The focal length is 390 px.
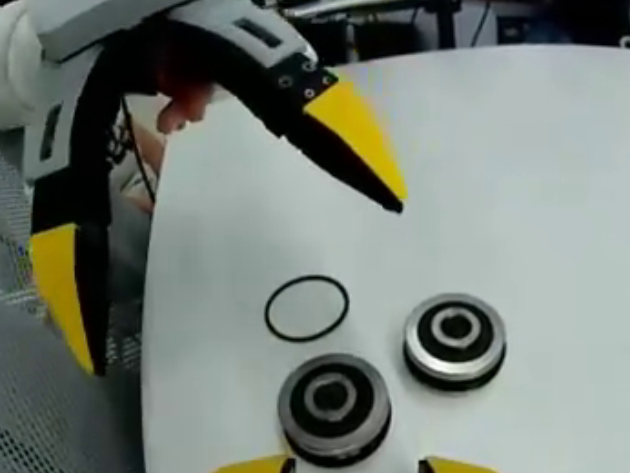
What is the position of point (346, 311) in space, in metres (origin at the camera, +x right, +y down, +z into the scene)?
(0.015, 0.037, 0.185)

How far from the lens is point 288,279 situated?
212 millimetres

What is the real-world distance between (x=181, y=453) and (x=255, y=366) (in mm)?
55

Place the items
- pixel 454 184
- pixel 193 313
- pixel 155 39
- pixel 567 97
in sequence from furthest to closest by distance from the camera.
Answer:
pixel 567 97
pixel 454 184
pixel 193 313
pixel 155 39

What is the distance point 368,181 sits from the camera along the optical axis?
12.8cm

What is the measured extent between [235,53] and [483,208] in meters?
0.174

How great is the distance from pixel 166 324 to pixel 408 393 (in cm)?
13.7

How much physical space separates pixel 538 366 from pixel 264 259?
160 mm

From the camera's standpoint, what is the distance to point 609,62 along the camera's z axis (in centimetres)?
49.1

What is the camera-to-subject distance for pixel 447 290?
183 millimetres

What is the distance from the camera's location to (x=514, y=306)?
0.166 m

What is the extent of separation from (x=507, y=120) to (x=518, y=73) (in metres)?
0.188

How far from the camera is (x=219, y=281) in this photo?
223 millimetres

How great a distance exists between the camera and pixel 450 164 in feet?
0.897

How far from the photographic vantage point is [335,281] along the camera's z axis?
20.3 cm

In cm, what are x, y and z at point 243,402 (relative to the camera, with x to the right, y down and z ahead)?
(-3.3, 7.3, 15.7)

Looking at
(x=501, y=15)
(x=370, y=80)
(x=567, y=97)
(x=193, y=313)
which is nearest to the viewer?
(x=193, y=313)

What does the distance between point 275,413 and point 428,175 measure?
0.634ft

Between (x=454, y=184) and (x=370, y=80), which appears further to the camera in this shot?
(x=370, y=80)

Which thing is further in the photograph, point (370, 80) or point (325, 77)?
point (370, 80)

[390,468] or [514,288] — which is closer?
[390,468]

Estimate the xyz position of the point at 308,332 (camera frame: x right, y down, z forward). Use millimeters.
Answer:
(-3, 46, 181)

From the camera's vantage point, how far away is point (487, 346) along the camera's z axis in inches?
5.22
